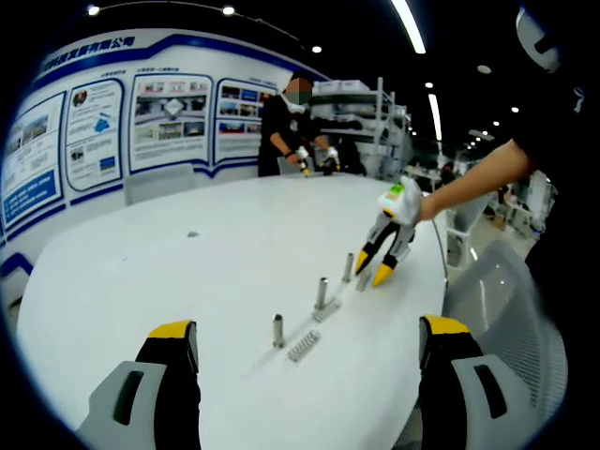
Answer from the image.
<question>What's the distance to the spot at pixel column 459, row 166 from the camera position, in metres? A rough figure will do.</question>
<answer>Around 3.8 m</answer>
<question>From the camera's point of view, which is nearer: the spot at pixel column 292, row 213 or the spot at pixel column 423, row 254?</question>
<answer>The spot at pixel column 423, row 254</answer>
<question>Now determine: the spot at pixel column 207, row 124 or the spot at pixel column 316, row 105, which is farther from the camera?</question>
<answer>The spot at pixel column 316, row 105</answer>
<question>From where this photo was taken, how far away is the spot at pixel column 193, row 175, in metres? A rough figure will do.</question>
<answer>Around 1.0 m</answer>
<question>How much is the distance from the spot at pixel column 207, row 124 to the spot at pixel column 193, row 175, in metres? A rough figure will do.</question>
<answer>Around 1.3 m</answer>
